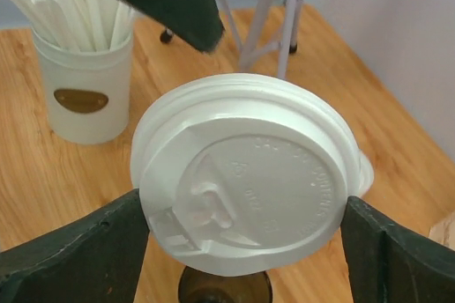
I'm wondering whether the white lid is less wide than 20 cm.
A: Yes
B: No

A

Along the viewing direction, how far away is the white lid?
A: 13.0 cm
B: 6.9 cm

A

